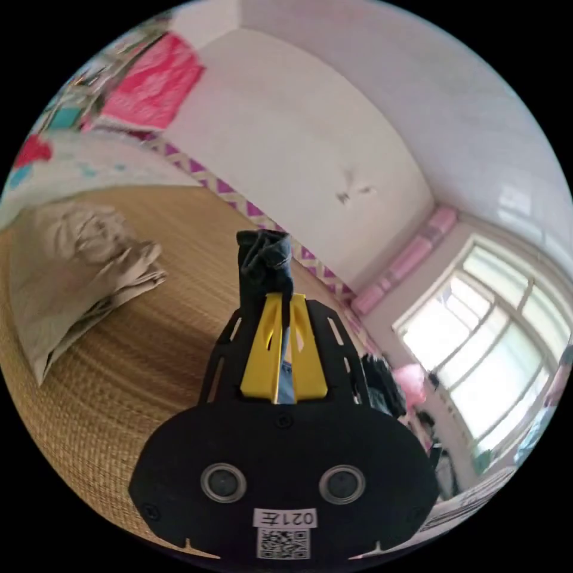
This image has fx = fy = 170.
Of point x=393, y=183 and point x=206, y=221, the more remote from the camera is point x=393, y=183.
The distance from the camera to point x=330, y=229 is 1.95 m.
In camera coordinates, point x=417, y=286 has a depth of 1.90 m.
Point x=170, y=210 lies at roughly 0.68 m from the camera.
